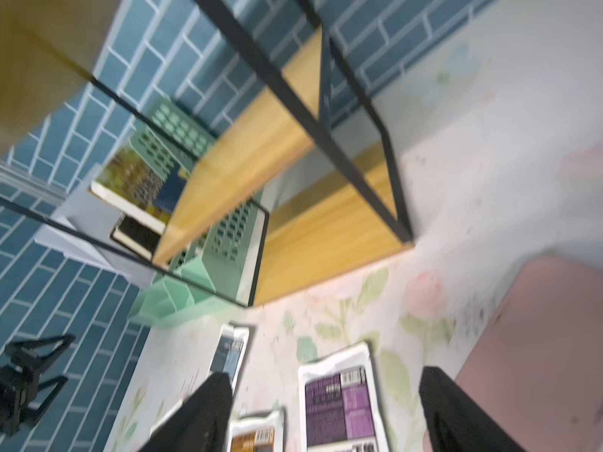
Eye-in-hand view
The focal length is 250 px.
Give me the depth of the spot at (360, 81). about 50.7 cm
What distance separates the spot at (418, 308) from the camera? about 24.7 cm
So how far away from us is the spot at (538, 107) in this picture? about 25.7 cm
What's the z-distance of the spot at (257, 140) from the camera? about 27.6 cm
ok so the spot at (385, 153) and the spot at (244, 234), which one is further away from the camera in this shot the spot at (244, 234)
